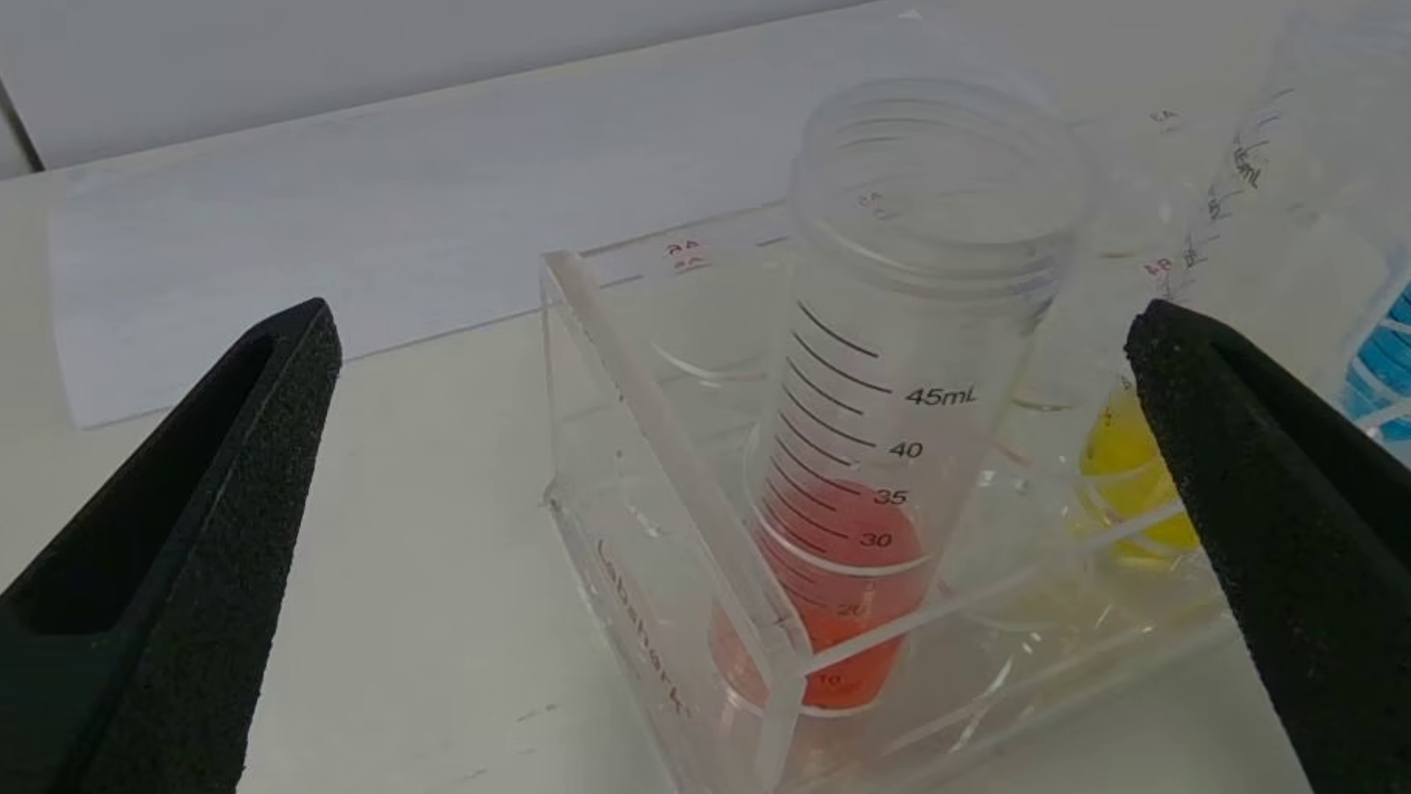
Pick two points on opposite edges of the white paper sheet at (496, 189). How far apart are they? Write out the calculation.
Real span ~ 30.9 cm
Opposite edges: (55, 305), (1000, 58)
Span in pixels = sqrt((1000 - 55)**2 + (305 - 58)**2) = 977 px
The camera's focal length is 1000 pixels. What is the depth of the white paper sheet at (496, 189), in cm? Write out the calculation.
Depth = focal length * real span / span in pixels = 1000 * 30.9 / 977 = 31.6 cm
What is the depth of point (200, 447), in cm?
9.4
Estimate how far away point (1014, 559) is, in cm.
21.4
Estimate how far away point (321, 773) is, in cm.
18.4
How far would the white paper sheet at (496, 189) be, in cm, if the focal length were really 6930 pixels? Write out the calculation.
Depth = focal length * real span / span in pixels = 6930 * 30.9 / 977 = 219.2 cm
